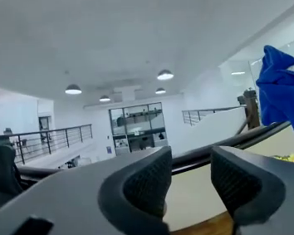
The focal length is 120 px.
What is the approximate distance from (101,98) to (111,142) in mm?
2276

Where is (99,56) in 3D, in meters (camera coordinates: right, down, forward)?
(-1.515, -1.703, 3.572)

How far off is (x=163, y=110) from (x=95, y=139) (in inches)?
141.33

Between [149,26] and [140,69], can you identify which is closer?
[149,26]

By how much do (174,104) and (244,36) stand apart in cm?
492.8

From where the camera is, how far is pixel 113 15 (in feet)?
7.26

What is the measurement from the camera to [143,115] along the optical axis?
6772 mm

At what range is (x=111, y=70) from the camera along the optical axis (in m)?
4.40

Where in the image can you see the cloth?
(291, 95)

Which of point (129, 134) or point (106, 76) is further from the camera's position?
point (129, 134)

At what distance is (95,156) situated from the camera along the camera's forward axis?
6284 mm

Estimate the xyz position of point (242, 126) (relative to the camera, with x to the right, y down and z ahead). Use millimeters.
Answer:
(1723, 262, 1909)

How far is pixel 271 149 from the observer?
43.5 centimetres

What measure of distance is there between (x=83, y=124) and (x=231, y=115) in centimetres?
608.3

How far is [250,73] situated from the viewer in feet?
9.27

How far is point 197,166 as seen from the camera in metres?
0.46

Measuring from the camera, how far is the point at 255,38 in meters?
1.34

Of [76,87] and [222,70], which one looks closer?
[222,70]
